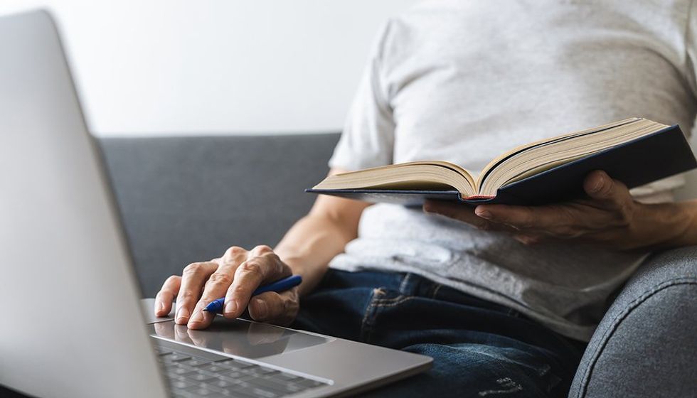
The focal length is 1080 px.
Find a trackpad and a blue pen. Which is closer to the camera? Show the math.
Trackpad: pixel (237, 337), depth ~ 106.4 cm
Blue pen: pixel (259, 290), depth ~ 118.0 cm
Comparison: 106.4 < 118.0
Answer: trackpad
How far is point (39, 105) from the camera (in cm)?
84.3
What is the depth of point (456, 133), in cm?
146.9
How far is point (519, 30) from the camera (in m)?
1.49
